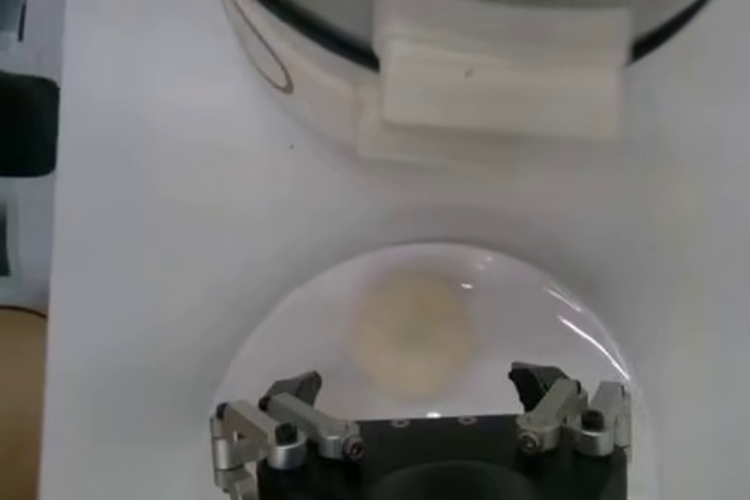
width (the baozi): 8 centimeters.
